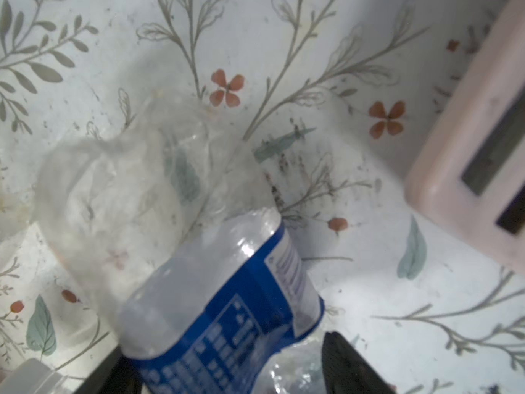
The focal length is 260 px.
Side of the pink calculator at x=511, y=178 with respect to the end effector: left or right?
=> right
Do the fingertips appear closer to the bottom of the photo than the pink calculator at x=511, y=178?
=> yes
